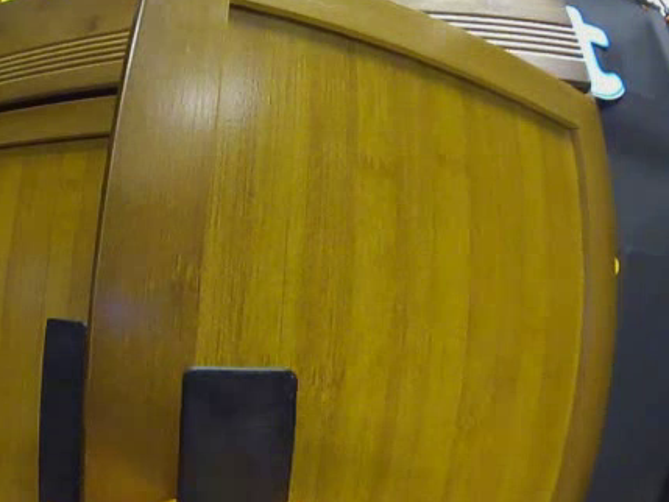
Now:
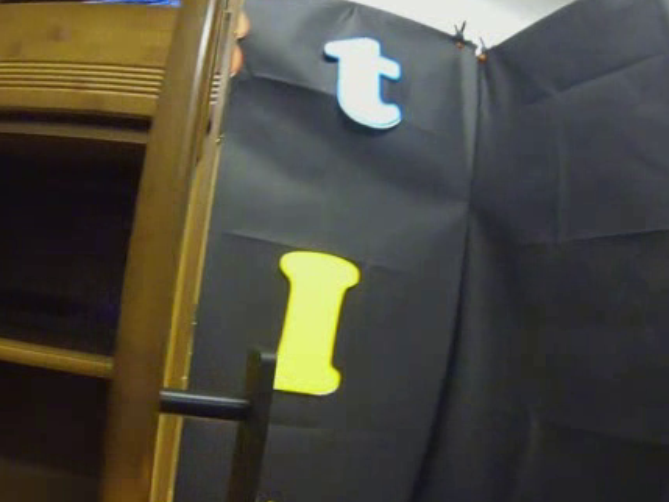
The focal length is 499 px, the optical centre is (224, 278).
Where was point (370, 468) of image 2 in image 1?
[627, 476]
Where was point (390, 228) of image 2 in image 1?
[639, 209]
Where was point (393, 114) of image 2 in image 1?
[616, 84]
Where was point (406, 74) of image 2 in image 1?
[613, 40]
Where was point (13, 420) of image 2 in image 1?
hidden
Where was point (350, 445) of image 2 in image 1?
[611, 453]
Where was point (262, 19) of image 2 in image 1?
out of view
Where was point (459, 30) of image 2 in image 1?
out of view
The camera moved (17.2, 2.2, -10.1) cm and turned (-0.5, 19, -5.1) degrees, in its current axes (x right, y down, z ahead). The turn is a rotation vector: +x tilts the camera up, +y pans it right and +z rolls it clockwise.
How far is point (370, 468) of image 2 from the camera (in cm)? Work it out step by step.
Same point in image 1: (627, 476)
Lens distortion: too large to triangulate
Estimated depth ≈ 100.0 cm
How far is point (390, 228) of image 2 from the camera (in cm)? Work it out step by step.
Same point in image 1: (639, 209)
Lens distortion: too large to triangulate
Estimated depth ≈ 101.8 cm
